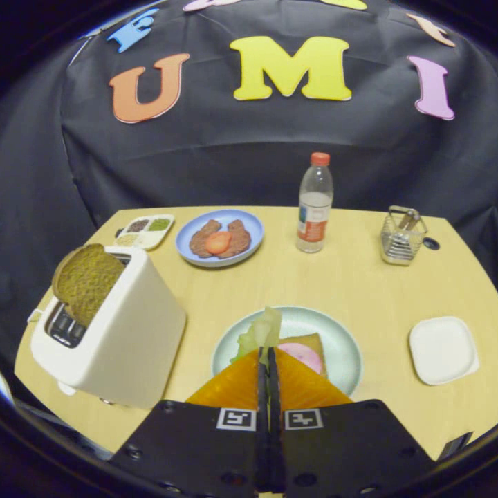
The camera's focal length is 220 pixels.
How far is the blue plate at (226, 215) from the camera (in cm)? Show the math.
True size ≈ 21.0 cm
Opposite edges: (177, 249), (262, 228)
Size in the image = √((262 − 177)² + (249 − 228)²) = 88 px
Depth = focal length × true size ÷ size in the image = 220 × 21.0 ÷ 88 = 52.5 cm
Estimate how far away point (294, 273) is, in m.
0.437
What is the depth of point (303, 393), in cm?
8.4
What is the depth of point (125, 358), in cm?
17.3
